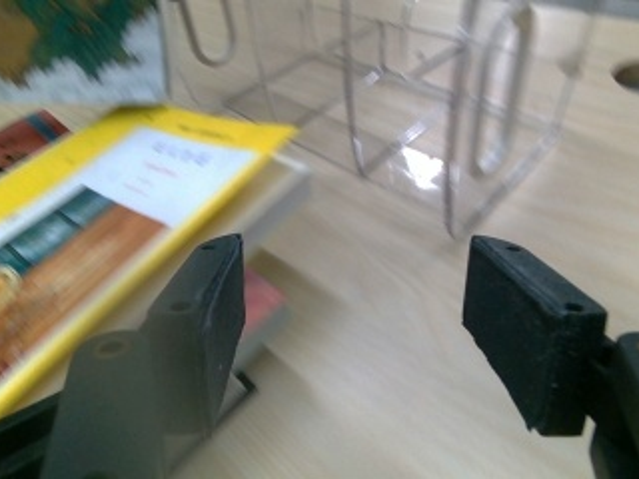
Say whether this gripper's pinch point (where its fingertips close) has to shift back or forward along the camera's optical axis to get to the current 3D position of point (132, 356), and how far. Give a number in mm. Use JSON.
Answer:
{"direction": "back", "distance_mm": 49}

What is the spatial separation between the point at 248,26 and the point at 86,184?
347 mm

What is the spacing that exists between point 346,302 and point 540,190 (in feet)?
0.451

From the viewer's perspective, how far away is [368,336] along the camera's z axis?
21.4 centimetres

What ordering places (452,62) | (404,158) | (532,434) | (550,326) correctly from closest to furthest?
(550,326) < (532,434) < (404,158) < (452,62)

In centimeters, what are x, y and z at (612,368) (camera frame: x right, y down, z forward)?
(4.5, 2.0, 6.7)

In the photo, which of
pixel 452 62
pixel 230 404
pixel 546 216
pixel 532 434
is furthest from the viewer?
pixel 452 62

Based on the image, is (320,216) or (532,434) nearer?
(532,434)

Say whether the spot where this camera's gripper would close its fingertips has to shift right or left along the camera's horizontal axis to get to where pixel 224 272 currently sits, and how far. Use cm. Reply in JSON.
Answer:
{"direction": "left", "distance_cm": 2.6}

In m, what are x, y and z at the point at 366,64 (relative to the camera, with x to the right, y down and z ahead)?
(0.042, -0.157, 0.389)

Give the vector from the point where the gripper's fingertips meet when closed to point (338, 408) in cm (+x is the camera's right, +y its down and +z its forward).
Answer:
(0.0, 6.9, 8.1)

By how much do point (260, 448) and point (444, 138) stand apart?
230 mm

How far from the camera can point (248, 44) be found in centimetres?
45.3

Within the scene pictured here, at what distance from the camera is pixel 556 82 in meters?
0.329

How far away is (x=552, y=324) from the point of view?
2.74 inches

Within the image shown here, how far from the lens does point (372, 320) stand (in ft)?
0.719

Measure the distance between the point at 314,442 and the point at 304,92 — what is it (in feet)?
0.933

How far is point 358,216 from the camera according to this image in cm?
26.7

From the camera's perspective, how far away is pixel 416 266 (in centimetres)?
23.7

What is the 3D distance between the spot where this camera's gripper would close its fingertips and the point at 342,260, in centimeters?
13.5

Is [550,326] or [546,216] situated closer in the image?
[550,326]

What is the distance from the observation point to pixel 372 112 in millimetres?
339

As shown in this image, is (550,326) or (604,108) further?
(604,108)

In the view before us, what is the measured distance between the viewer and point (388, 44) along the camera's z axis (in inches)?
15.96

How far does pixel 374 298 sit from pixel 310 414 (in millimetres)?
67

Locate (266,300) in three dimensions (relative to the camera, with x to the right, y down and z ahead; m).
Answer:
(-0.024, 0.027, 0.194)

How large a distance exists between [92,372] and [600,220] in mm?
260
